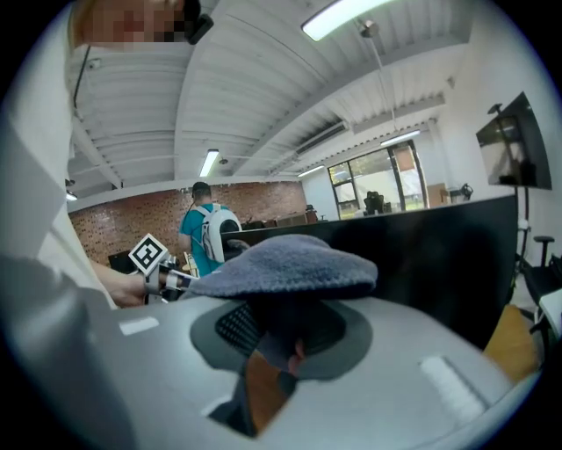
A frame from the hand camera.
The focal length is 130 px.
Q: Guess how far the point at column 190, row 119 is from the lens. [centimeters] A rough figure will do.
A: 149
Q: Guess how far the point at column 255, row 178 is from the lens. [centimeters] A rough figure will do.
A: 465
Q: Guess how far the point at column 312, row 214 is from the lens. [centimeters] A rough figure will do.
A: 325
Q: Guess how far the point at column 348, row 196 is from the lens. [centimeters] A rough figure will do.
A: 519
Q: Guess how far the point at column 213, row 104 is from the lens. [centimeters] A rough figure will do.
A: 138
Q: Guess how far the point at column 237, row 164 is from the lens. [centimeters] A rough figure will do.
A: 369
